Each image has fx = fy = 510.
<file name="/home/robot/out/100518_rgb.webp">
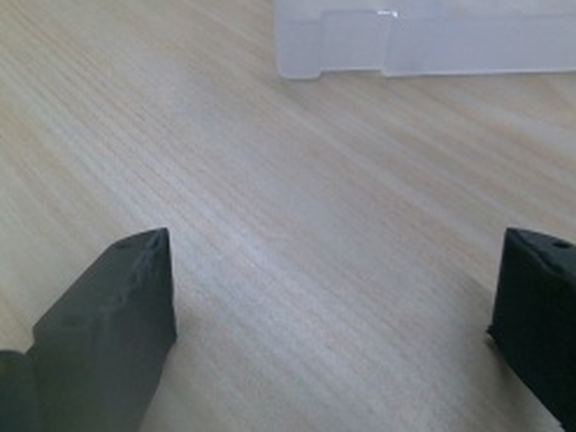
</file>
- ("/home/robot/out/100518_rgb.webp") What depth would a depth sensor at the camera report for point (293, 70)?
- about 147 mm
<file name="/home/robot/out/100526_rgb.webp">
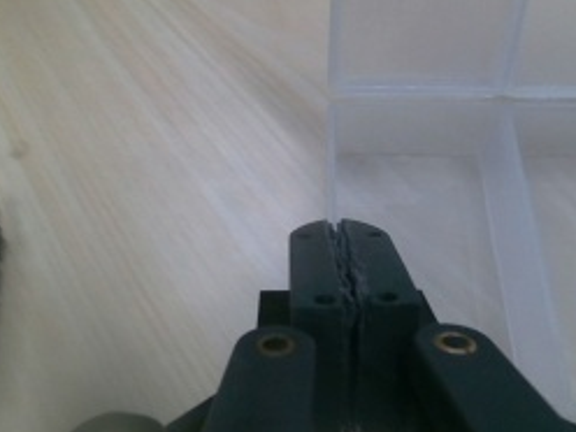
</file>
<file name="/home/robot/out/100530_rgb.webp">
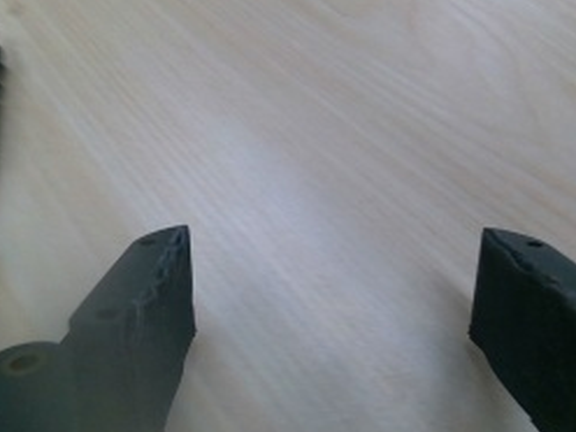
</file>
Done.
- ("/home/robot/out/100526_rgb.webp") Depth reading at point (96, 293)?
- about 123 mm
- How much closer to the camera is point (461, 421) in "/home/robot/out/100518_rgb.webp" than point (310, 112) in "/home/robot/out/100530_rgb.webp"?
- 48 mm
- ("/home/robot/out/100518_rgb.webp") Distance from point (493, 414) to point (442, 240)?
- about 39 mm
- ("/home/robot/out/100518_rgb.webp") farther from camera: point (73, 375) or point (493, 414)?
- point (493, 414)
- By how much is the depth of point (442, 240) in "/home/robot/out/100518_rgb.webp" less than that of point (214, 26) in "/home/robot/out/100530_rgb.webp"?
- 47 mm
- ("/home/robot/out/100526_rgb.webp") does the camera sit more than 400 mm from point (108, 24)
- no
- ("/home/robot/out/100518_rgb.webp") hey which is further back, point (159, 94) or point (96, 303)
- point (159, 94)
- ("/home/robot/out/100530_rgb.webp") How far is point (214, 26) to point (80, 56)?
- about 43 mm
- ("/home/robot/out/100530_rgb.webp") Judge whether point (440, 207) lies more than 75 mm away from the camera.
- yes
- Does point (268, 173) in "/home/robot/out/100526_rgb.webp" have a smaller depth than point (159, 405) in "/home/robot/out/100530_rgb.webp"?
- no
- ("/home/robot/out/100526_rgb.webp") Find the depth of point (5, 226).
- about 133 mm
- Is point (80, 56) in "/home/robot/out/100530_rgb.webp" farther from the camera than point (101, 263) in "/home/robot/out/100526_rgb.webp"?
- yes
